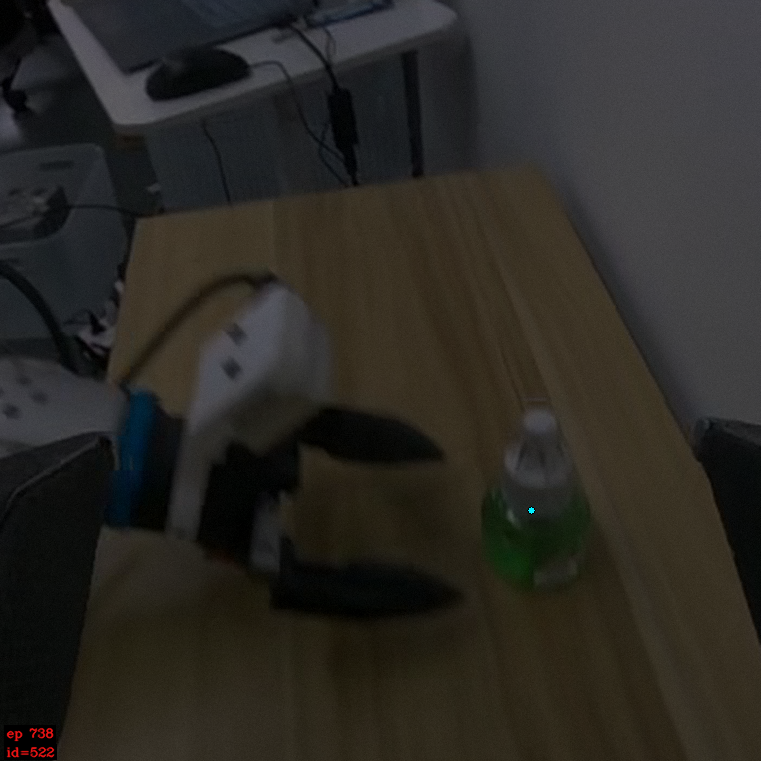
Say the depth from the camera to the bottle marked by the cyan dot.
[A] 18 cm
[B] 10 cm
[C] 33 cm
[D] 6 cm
C
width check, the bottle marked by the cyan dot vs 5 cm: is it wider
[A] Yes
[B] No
B
